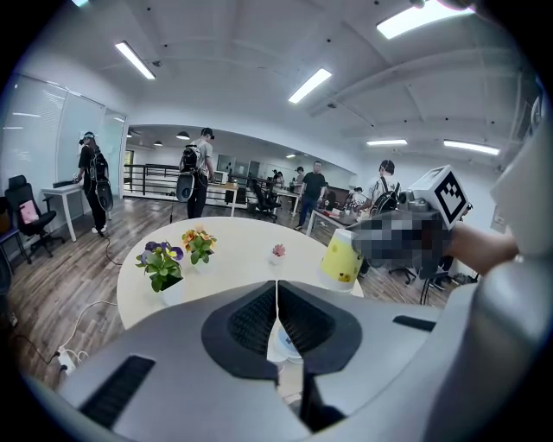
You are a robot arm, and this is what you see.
Query: Are the camera and point (174, 160) separated by more than 6 metres? (yes/no)
Result: No
Query: what depth is point (162, 221) at
I need it in m. No need to be exact.
Result: 2.0 metres
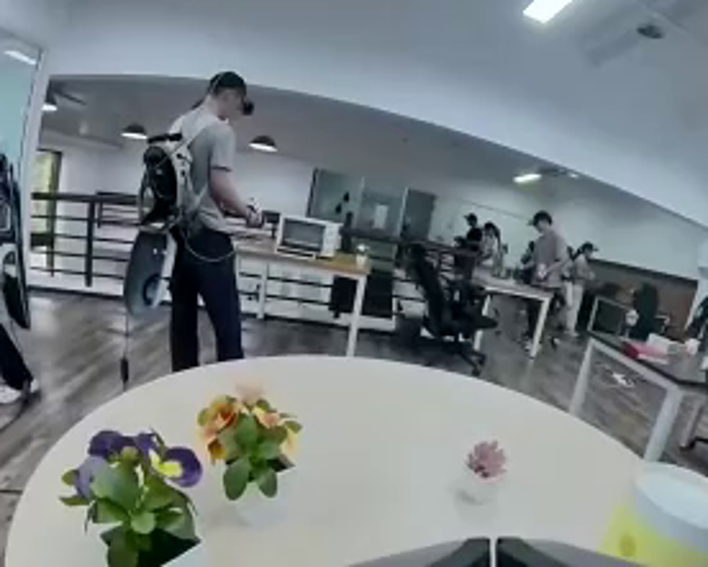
Query: Are the camera and point (301, 278) separated by more than 2 metres? (yes/no)
Result: Yes
Query: what depth is point (257, 339) at
I need it in m. No need to be exact.
Result: 3.2 metres
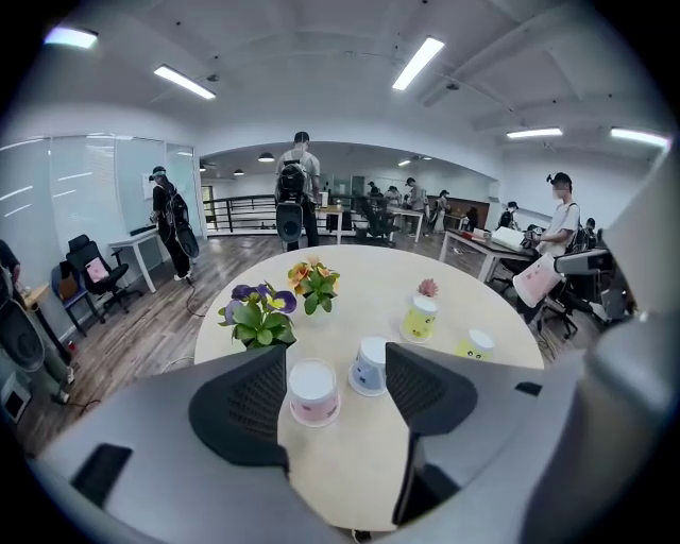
Query: Are the camera and point (355, 163) separated by more than 1.7 metres? (yes/no)
Result: Yes
Query: what depth is point (385, 396) at
I need it in m. No need to be exact.
Result: 0.2 metres
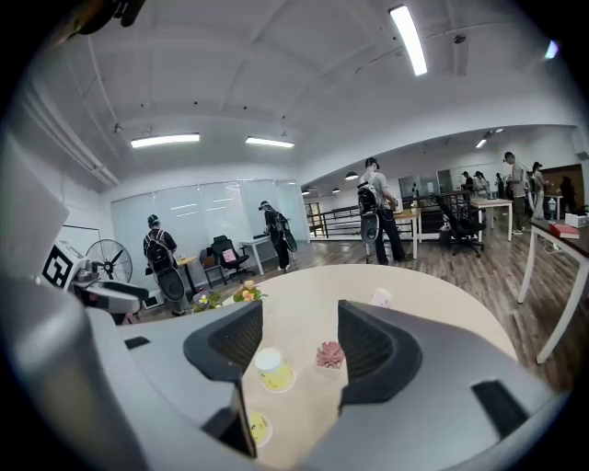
Query: Are the camera and point (329, 183) separated by more than 4 metres? (yes/no)
Result: Yes
Query: what depth is point (317, 207) at
I need it in m. No need to be exact.
Result: 5.1 metres
